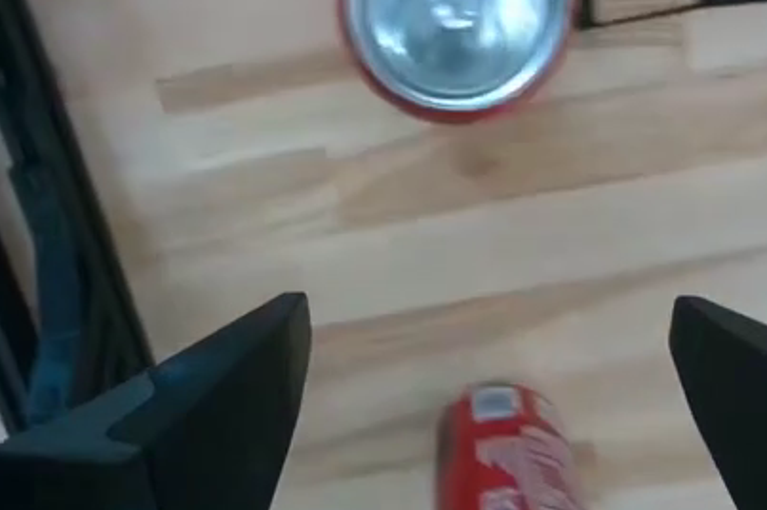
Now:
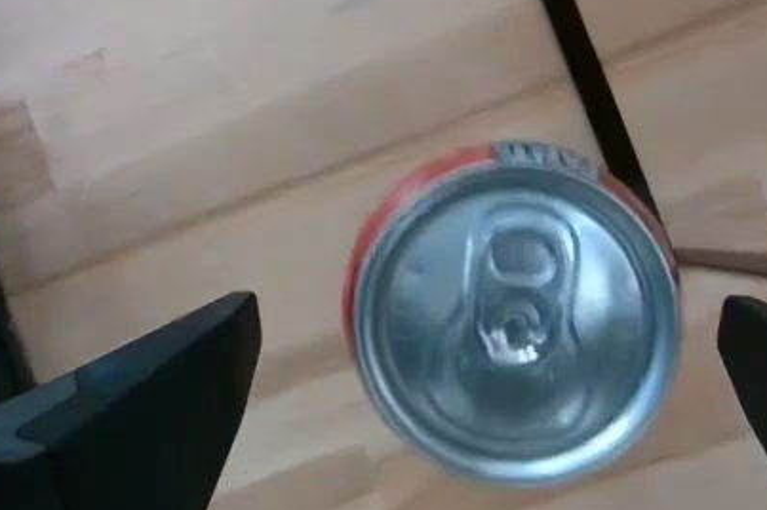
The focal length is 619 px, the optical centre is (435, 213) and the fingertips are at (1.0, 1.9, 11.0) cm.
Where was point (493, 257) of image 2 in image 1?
out of view
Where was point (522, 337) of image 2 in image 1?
[462, 12]
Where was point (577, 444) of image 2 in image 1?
[492, 89]
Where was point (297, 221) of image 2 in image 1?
out of view
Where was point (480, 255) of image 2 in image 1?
out of view
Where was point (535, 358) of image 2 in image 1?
[470, 26]
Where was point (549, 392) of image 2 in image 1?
[476, 54]
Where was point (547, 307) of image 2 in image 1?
out of view
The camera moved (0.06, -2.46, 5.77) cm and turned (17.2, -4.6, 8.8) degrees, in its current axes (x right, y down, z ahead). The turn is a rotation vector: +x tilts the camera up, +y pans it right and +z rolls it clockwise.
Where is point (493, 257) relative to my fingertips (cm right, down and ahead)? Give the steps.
In image 1: out of view, so can't triangulate
Depth ≈ 10.3 cm
Right of the camera = (x − centre x) × depth ÷ focal length = (493 − 435) × 10.3 ÷ 619 = 1.0 cm
Down from the camera = (y − centre y) × depth ÷ focal length = (257 − 213) × 10.3 ÷ 619 = 0.7 cm
Offset = (right, down, depth) − fingertips = (1.0, 0.7, 10.3) − (1.0, 1.9, 11.0) = (0.0, -1.2, -0.7) cm
Between the fingers? maybe
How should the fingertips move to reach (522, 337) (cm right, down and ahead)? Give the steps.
In image 1: (462, 12)
Lens distortion: small
Without the rotation = (462, 12) rotated by (-17.2, 4.6, -8.8) degrees = (494, 198)
Disparity in y = 198 − 337 = -139 px
Pixels from centre = 198 − 213 = -15 px
Depth = (focal length × move down − pixels from centre × move ahead) ÷ disparity = (619 × (-2.46) − (-15) × 5.77) ÷ (-139) = (-1522.74 − (-86.55)) ÷ (-139) = -1436.19 ÷ (-139) = 10.3 cm
Right of the camera = (x − centre x) × depth ÷ focal length = (522 − 435) × 10.3 ÷ 619 = 1.4 cm
Down from the camera = (y − centre y) × depth ÷ focal length = (337 − 213) × 10.3 ÷ 619 = 2.1 cm
Offset = (right, down, depth) − fingertips = (1.4, 2.1, 10.3) − (1.0, 1.9, 11.0) = (0.4, 0.2, -0.7) cm
Between the fingers? yes
